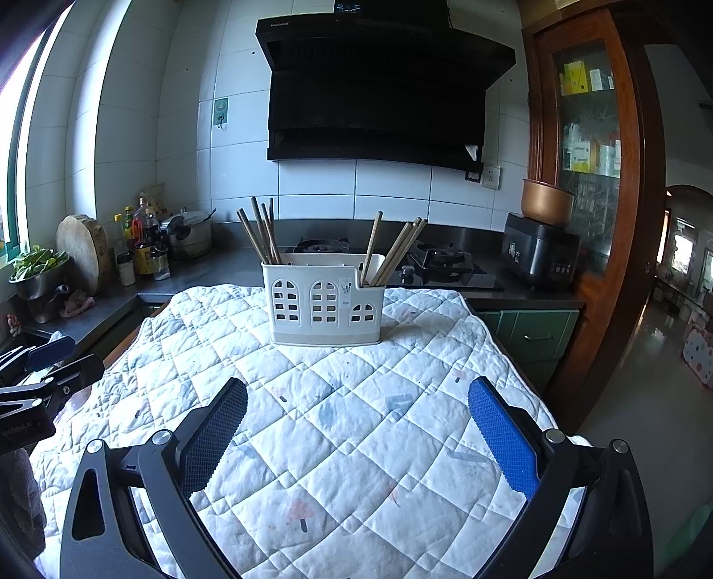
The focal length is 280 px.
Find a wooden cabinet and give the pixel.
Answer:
[593,156]

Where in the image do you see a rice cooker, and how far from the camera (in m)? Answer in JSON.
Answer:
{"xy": [542, 251], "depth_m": 0.770}

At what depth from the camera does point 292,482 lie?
23.3 cm

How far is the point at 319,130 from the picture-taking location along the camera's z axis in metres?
0.930

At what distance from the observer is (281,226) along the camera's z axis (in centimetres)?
112.8

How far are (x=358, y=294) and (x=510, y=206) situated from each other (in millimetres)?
1133

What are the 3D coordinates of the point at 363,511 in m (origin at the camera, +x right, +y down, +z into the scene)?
(0.008, 0.198, 0.207)

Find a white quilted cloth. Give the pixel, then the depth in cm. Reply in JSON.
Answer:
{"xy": [339, 423], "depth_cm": 31.1}

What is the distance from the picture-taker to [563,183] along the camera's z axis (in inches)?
34.82

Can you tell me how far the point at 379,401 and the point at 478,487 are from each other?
0.571 ft

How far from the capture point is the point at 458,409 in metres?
0.332

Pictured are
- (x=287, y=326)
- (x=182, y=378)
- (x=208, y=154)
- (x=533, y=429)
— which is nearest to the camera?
(x=533, y=429)

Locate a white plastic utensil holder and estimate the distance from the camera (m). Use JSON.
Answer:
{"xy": [324, 308], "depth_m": 0.433}

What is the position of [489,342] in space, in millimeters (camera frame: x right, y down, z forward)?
(256, 75, 476)

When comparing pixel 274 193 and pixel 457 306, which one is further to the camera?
pixel 274 193

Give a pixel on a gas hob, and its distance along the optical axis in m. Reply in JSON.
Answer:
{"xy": [437, 262], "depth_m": 0.927}

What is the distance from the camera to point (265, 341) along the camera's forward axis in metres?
0.465

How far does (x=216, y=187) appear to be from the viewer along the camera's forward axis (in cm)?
104.9

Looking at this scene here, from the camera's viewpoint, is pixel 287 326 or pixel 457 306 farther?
pixel 457 306

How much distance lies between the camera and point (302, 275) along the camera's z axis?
0.405m

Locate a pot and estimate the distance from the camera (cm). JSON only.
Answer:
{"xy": [187, 234], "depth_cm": 89.9}

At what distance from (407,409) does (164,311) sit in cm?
57.8

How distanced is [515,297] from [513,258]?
0.756ft
